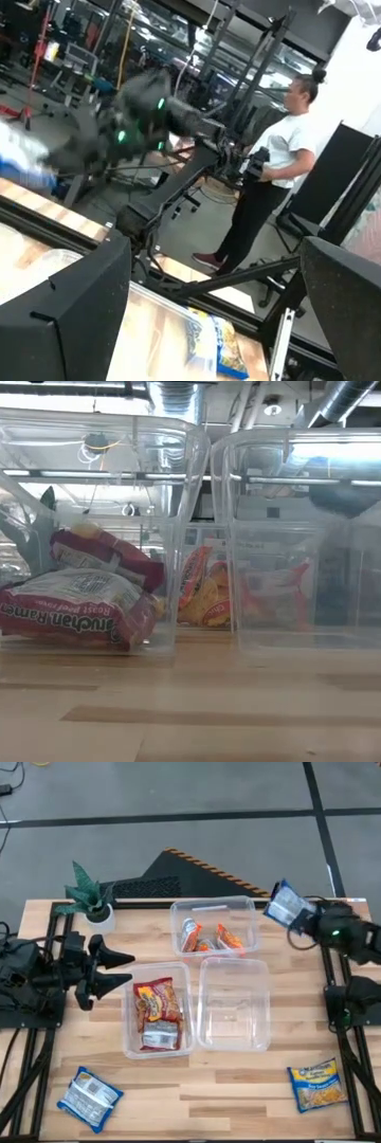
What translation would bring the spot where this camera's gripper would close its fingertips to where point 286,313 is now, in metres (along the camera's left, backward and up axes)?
(-0.207, -0.662, -0.258)

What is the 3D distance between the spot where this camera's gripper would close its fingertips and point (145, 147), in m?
0.47

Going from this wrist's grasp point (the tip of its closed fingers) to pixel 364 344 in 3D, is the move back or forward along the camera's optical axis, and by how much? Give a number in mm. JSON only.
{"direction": "back", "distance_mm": 34}

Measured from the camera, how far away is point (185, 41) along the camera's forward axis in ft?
14.42

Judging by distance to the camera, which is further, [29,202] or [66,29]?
[66,29]

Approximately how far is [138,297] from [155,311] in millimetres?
34

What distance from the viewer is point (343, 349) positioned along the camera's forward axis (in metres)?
0.08

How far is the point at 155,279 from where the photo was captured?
76.2cm

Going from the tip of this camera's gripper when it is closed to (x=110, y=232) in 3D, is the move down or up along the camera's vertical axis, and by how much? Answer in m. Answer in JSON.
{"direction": "down", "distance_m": 0.082}

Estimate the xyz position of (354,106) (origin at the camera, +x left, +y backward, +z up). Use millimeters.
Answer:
(-2238, -4682, 1145)

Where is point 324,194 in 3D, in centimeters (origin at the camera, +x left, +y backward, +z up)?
(-169.8, -436.7, -4.7)

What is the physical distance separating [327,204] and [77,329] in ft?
15.02

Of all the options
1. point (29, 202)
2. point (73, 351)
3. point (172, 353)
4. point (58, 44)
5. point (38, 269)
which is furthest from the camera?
point (58, 44)

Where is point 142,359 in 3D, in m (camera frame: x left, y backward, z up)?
(0.075, -0.525, -0.261)

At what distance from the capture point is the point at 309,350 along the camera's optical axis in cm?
87.1

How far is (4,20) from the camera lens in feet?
12.22

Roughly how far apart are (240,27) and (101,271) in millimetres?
5140

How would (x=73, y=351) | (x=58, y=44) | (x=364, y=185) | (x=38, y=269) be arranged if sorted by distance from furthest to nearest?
(x=58, y=44)
(x=364, y=185)
(x=38, y=269)
(x=73, y=351)

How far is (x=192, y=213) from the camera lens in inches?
155.76

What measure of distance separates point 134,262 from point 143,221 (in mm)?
96

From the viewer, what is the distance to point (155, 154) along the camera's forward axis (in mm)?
594

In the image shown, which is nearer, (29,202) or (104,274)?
(104,274)

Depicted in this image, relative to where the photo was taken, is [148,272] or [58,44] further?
[58,44]

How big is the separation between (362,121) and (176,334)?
490.5 cm

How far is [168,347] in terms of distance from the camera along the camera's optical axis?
520mm

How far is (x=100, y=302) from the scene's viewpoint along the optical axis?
3.07 inches

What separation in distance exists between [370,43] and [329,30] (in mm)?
616
